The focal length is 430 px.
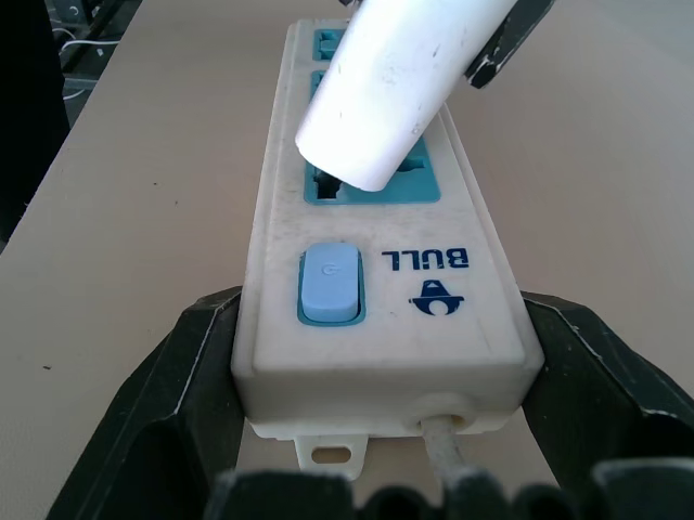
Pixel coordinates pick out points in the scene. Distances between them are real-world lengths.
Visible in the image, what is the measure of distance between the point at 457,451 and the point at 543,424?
1.6cm

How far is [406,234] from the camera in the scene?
9.2 cm

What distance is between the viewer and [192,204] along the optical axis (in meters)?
0.162

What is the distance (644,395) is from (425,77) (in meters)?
0.064

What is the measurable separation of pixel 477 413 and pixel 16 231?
0.160 m

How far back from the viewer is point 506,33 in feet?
0.257

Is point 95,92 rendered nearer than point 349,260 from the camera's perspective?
No

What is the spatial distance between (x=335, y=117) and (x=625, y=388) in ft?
0.225

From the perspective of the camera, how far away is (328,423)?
3.27 inches

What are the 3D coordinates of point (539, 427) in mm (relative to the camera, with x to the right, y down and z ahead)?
(36, 30, 76)

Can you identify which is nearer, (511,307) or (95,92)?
(511,307)

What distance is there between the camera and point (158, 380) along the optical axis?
0.206 ft

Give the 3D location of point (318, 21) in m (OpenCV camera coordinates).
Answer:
(-0.009, -0.098, 0.174)

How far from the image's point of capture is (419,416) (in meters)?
0.081

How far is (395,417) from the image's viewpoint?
8.2cm

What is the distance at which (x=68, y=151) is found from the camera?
0.177m
